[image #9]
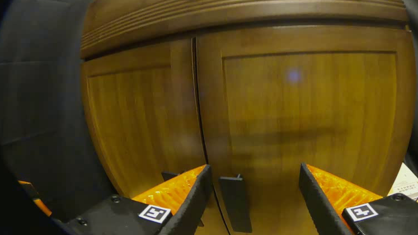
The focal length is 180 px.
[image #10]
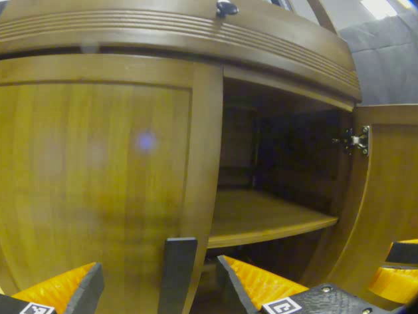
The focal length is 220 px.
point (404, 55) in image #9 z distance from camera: 9.1 centimetres
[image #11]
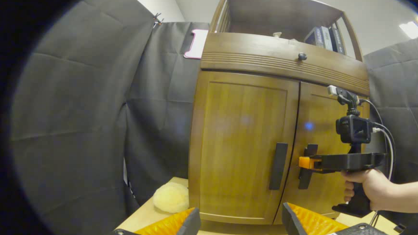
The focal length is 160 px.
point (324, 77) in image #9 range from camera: 14.2 centimetres
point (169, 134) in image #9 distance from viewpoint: 23.7 centimetres
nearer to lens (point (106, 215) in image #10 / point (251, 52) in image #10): point (106, 215) in image #10
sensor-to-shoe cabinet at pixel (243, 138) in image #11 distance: 36.2 centimetres
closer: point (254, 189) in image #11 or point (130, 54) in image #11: point (254, 189) in image #11
